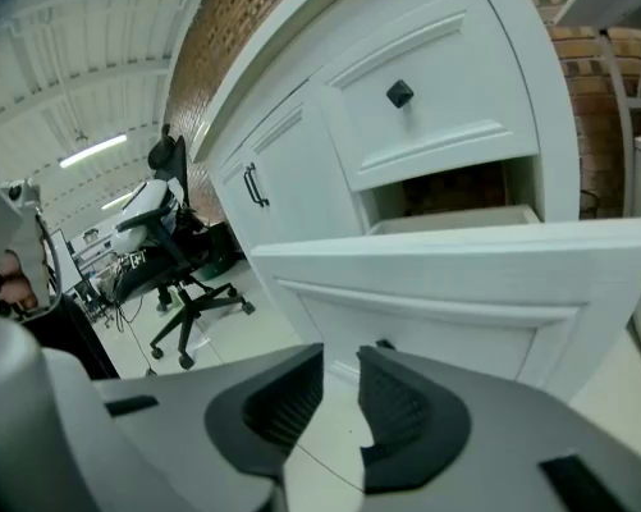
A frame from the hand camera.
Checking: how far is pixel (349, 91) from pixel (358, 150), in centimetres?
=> about 9.3 cm
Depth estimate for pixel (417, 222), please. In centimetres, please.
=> about 27.6 cm
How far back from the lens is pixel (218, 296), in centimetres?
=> about 125.6 cm
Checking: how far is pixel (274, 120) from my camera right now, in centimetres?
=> about 35.6 cm
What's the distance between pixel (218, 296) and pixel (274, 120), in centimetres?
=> about 121.8 cm
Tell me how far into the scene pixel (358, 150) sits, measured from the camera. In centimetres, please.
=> about 27.7 cm
